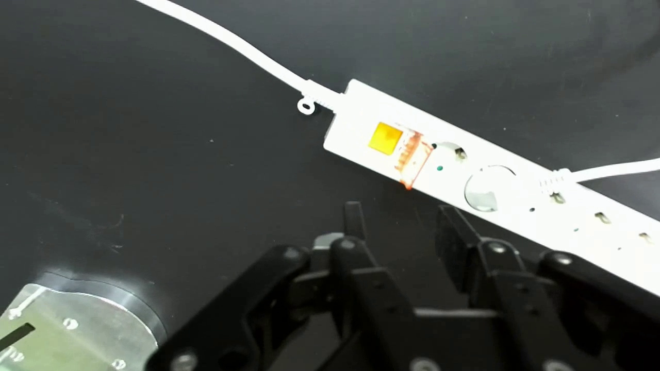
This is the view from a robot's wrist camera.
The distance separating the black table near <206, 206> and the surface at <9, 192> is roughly 0.192 meters.
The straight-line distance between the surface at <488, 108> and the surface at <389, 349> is 0.265 meters.
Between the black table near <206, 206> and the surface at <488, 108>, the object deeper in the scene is the black table near <206, 206>.
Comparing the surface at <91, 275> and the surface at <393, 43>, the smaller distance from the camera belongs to the surface at <393, 43>.
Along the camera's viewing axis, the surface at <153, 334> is 0.407 meters out.
